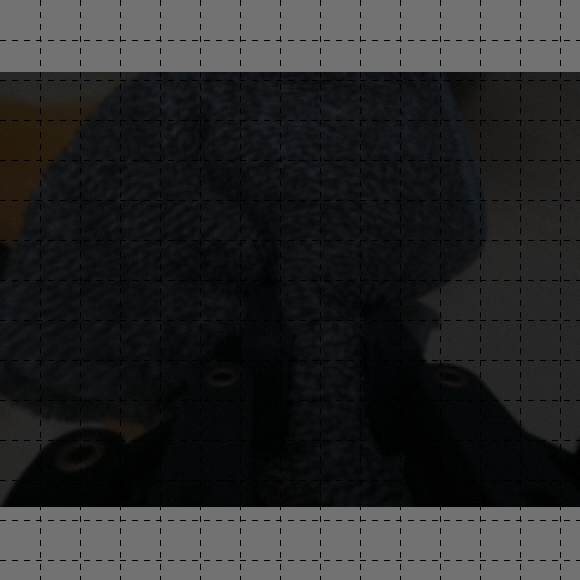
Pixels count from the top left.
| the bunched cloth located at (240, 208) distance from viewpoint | 9.3 cm |
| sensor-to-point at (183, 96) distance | 9.2 cm |
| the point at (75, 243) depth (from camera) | 8.6 cm |
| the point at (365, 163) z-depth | 8.9 cm |
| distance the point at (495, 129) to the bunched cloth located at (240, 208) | 24.2 cm |
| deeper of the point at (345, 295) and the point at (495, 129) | the point at (495, 129) |
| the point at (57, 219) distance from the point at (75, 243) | 0.7 cm |
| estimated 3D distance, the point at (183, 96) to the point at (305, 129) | 3.0 cm |
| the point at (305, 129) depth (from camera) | 9.1 cm |
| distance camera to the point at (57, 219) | 8.7 cm |
